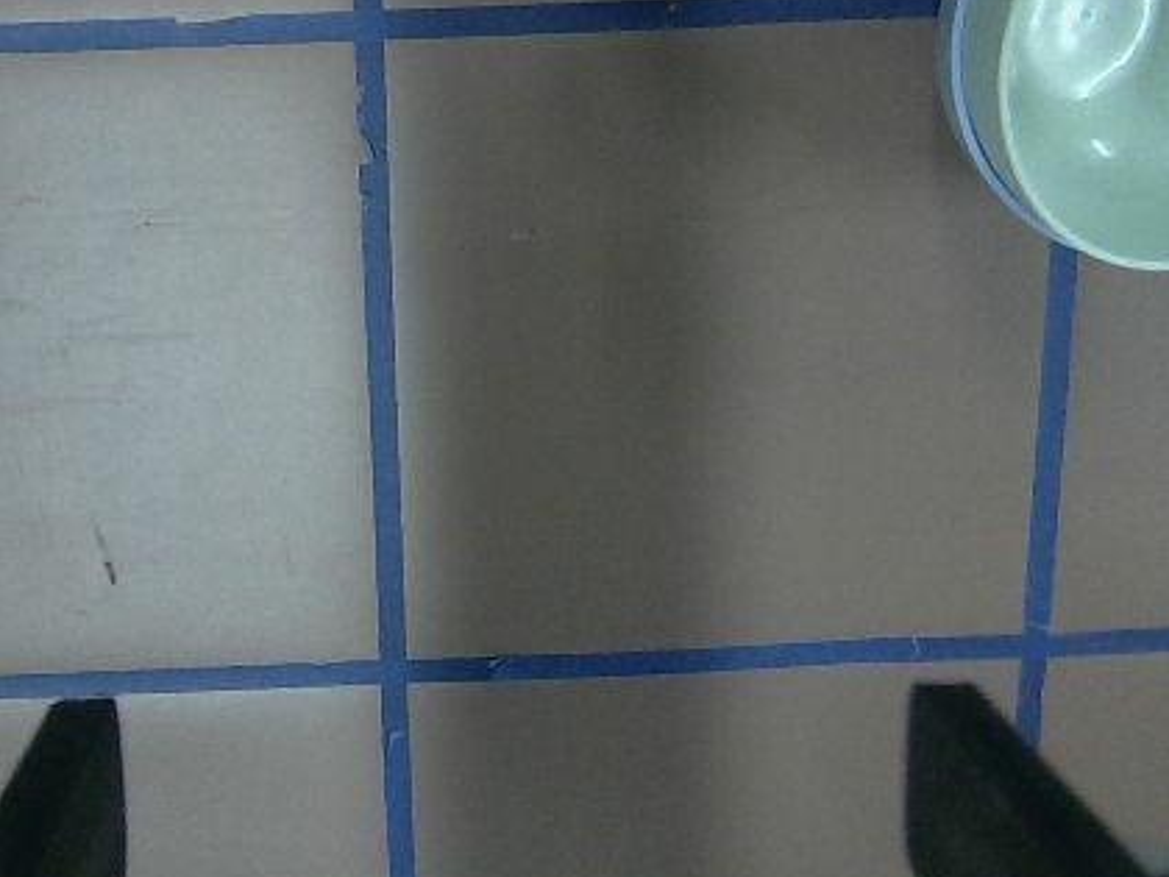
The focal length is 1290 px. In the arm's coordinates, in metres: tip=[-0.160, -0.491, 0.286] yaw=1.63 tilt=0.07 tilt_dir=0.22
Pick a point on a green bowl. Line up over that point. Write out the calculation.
Green bowl: at (1150, 40)
Where the gripper would land: (437, 270)
Error right in the picture: about 0.237 m
Error up in the picture: about 0.073 m
Picture right, in the arm's axes = (cos(yaw), sin(yaw)) = (cos(1.63), sin(1.63)) = (-0.059, 0.998)
Picture up, in the arm's axes = (-sin(yaw), cos(yaw)) = (-0.998, -0.059)
Move = error right * picture right + error up * picture up = 0.237 * (-0.059, 0.998) + 0.073 * (-0.998, -0.059) = (-0.087, 0.232) m
Target = tip + move = (-0.160, -0.491) + (-0.087, 0.232) = (-0.247, -0.259) m
Length of the move = sqrt((-0.087)^2 + 0.232^2) = 0.248 m
Already lined up (within 0.02 m)? 0.248 >= 0.02, so no
